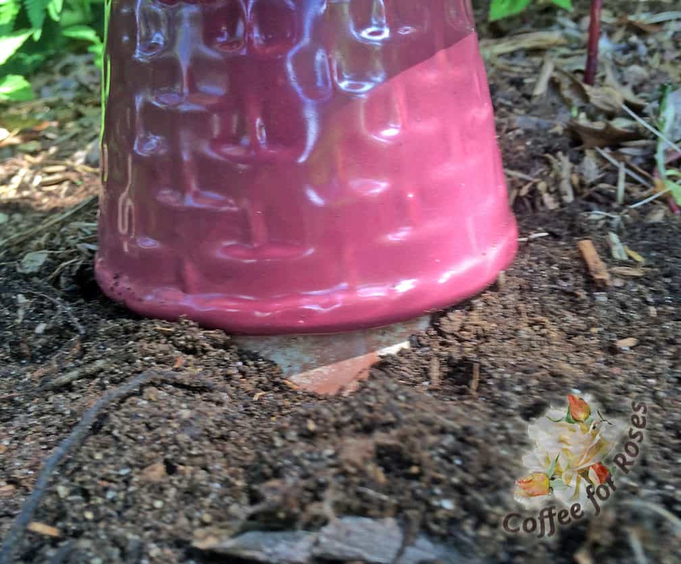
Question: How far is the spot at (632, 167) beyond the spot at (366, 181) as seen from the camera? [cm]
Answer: 14.1

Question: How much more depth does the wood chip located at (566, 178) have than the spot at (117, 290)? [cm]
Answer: 10.4

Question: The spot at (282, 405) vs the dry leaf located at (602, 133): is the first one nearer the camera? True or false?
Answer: true

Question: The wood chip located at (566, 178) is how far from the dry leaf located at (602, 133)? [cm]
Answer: 3.6

